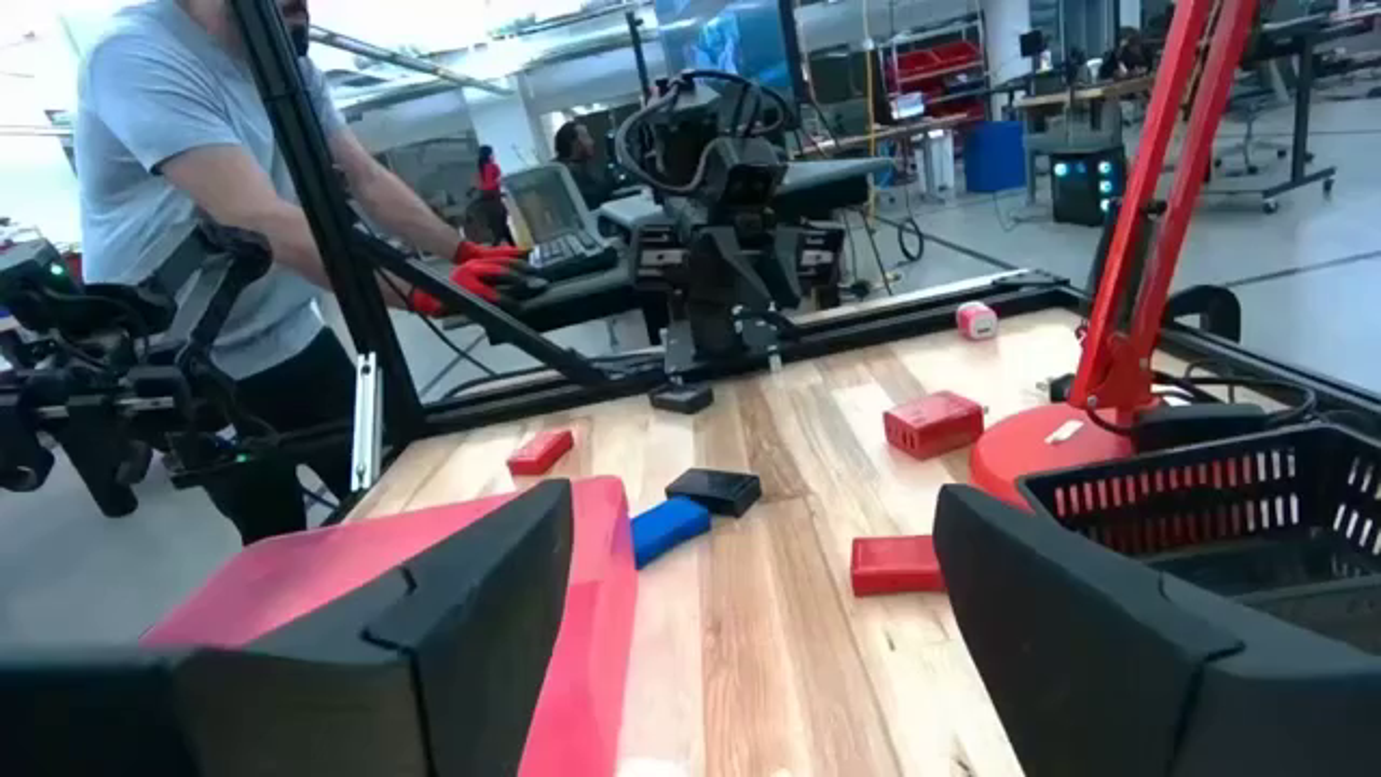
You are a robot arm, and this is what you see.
Q1. To shift the view from the blue block at pixel <674, 521> toward the red block at pixel <933, 424>, should the camera pan right or left?
A1. Right

Q2. Told to pick the object farther right in the photo, which should the robot choose: the blue block at pixel <674, 521> or the red block at pixel <933, 424>?
A2. The red block

Q3. Measuring x from the photo's centre, increasing to the right, is the basket at pixel <1243, 514>'s horizontal error positive or negative?
A3. Positive

Q4. If the basket at pixel <1243, 514> were pushed a little toward the right edge of the frame, would it get farther from the centre?
A4. Yes

